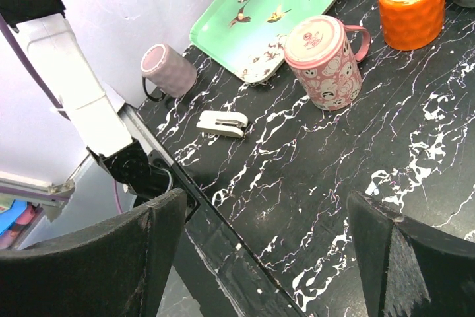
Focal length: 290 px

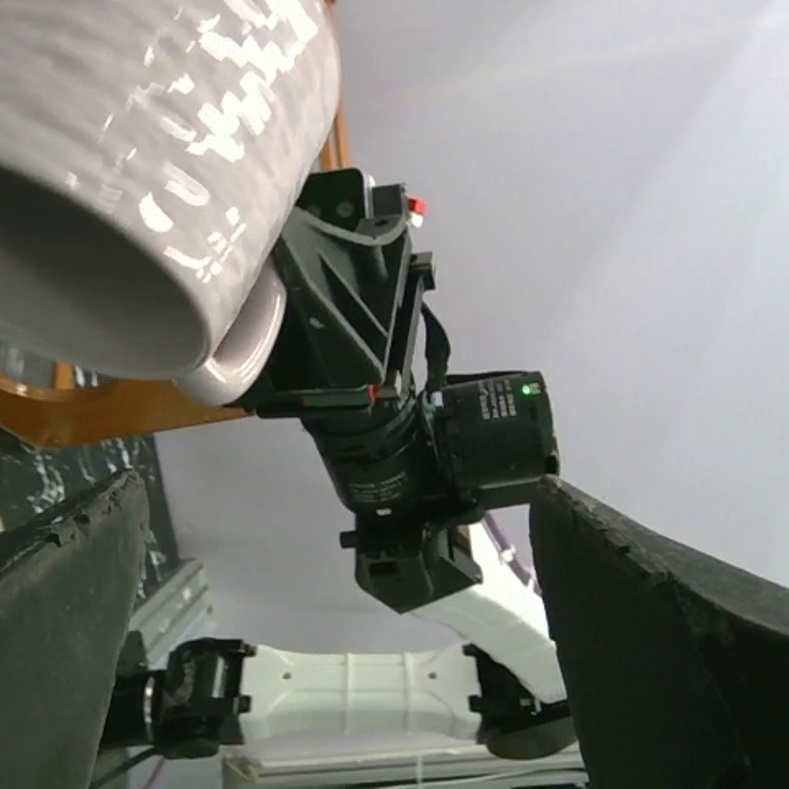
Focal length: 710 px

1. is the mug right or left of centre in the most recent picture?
left
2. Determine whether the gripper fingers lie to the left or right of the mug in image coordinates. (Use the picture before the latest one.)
left
